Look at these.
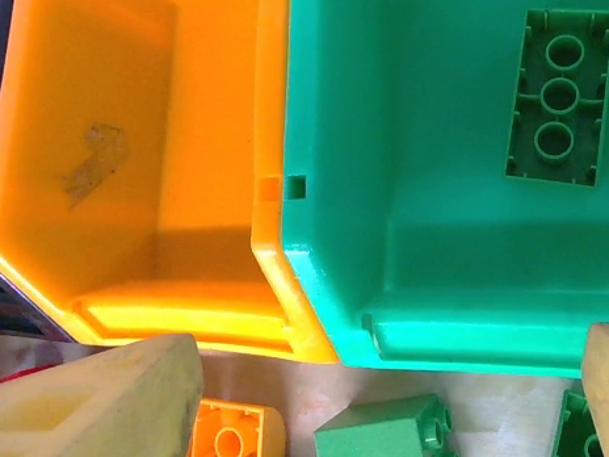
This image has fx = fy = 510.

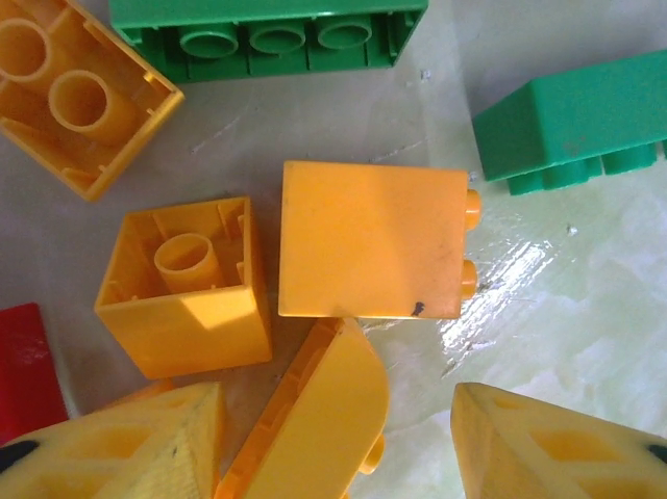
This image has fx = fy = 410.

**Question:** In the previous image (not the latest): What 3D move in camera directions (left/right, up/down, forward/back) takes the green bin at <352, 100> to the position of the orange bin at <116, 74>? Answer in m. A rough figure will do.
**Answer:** 0.11 left / 0.02 up / 0.05 forward

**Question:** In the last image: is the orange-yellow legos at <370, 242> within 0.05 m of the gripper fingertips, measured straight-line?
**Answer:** Yes.

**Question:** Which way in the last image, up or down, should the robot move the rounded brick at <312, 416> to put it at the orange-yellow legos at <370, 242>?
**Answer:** up

